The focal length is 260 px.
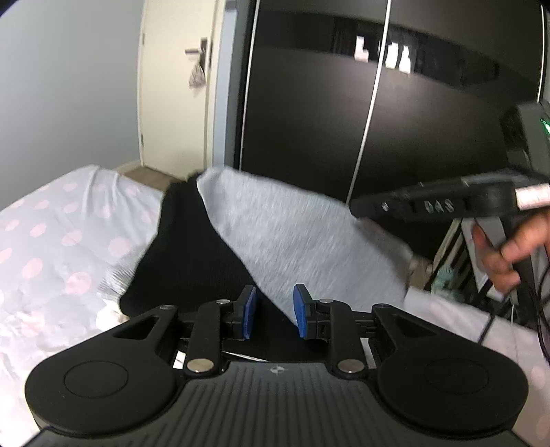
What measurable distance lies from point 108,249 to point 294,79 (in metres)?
1.205

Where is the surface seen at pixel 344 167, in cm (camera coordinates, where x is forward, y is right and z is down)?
(134.6, 37.6, -34.3)

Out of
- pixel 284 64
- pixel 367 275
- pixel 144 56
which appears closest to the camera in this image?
pixel 367 275

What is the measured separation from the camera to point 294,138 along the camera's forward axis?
1388 mm

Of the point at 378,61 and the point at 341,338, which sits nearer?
the point at 341,338

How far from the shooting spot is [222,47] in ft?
3.879

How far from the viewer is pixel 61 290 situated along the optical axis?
398 millimetres

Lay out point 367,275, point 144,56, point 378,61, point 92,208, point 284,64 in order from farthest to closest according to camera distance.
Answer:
point 144,56, point 284,64, point 378,61, point 92,208, point 367,275

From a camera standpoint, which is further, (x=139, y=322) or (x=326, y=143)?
(x=326, y=143)

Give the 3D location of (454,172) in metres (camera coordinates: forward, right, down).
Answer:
(1.061, 0.919, -0.297)

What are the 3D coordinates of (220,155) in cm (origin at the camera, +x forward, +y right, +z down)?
(157.8, -35.8, -48.2)

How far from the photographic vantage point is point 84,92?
3.911ft

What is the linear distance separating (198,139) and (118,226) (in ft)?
3.740

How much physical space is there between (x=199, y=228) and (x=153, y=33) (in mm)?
1913

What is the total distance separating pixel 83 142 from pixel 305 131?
5.046ft

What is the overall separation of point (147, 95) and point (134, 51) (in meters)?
0.407

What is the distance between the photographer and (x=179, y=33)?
3.960 feet

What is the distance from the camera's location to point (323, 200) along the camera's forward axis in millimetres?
274

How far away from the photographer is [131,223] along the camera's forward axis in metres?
0.627

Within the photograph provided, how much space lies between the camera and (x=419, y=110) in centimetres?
100.2

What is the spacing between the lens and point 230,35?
3.702ft

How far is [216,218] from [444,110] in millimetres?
1245
